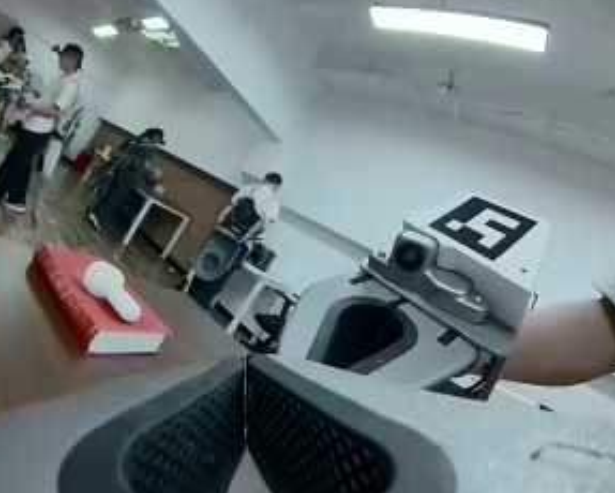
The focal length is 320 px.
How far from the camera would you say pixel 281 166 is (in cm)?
385.6

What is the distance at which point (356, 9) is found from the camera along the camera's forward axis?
2580 millimetres

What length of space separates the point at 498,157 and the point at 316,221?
208.1cm

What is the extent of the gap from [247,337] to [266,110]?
100.02 inches

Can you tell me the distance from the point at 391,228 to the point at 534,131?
71.38 inches

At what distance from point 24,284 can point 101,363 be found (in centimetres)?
21.3

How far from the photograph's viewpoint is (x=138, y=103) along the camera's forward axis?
15.770 feet

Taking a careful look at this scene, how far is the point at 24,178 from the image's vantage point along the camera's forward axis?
2.280m

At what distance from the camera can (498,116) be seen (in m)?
3.039

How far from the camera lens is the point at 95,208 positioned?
3.598m

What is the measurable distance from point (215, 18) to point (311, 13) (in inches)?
43.25

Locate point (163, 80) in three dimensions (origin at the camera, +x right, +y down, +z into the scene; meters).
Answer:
(-2.566, -3.010, 4.990)

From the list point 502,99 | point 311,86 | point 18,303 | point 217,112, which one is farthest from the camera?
point 217,112

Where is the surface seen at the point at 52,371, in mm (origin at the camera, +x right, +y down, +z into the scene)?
(-326, 182, 344)

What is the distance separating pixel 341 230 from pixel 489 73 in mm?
2212

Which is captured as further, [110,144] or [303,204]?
[110,144]

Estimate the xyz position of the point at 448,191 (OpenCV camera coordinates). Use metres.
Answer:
(1.479, -0.532, 3.291)

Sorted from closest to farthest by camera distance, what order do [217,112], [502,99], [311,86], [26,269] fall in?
[26,269]
[502,99]
[311,86]
[217,112]

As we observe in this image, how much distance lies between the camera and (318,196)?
12.232 ft

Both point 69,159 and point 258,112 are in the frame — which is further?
point 69,159

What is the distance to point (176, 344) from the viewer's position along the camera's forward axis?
69.5cm

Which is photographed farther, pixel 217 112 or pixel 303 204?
pixel 217 112

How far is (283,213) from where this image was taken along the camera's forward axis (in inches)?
152.64
